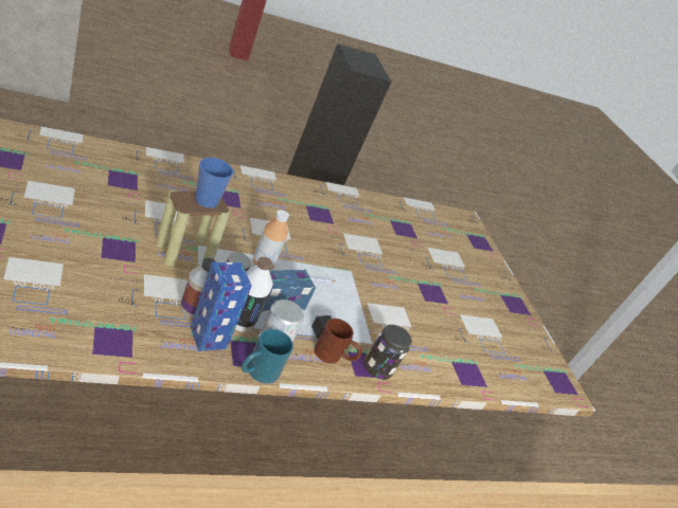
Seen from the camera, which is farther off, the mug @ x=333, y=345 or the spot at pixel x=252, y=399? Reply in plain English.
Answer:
The spot at pixel x=252, y=399 is the more distant one.
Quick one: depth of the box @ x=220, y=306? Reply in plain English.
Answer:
Roughly 4.1 feet from the viewpoint.
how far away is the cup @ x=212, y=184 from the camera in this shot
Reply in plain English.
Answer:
I'd say 4.6 feet.
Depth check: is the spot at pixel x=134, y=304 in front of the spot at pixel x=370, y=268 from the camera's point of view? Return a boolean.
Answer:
true
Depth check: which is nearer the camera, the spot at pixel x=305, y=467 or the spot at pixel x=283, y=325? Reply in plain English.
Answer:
The spot at pixel x=283, y=325 sits closer.
